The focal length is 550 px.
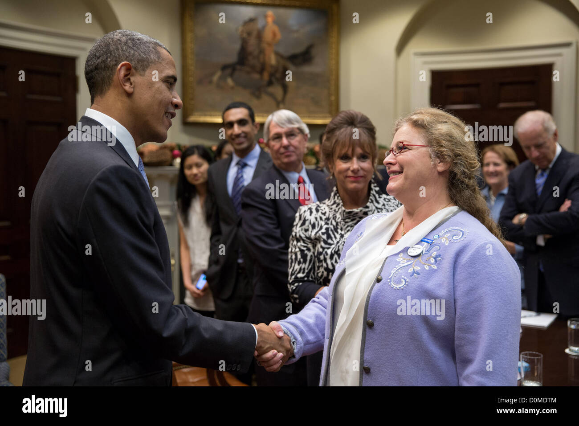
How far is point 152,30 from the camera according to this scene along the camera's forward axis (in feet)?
21.6

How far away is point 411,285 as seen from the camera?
62.5 inches

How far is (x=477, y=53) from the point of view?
7176 millimetres

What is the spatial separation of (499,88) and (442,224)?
6.13 m

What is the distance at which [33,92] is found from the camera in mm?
5699

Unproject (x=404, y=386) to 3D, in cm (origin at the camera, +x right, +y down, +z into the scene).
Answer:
(33, 50, 158)

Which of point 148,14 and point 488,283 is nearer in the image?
point 488,283

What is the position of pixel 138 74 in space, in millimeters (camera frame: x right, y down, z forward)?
(-452, -414, 1636)

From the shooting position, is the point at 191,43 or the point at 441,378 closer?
the point at 441,378

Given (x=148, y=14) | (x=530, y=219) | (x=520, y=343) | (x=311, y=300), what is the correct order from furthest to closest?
(x=148, y=14) > (x=530, y=219) > (x=520, y=343) > (x=311, y=300)

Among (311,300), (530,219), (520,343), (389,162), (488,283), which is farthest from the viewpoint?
(530,219)

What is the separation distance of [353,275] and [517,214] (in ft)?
8.12

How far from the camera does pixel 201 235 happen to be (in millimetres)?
4480

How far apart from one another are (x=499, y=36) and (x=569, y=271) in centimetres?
463

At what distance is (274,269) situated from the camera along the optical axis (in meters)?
2.90

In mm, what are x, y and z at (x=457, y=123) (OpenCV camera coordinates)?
(543, -289, 1768)

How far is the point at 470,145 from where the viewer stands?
175 centimetres

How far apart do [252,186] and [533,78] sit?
528 cm

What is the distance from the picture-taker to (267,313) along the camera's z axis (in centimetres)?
293

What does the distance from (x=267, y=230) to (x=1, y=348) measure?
1.53 metres

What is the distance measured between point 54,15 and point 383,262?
5.62 m

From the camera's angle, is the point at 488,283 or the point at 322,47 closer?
the point at 488,283

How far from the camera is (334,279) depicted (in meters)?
1.86
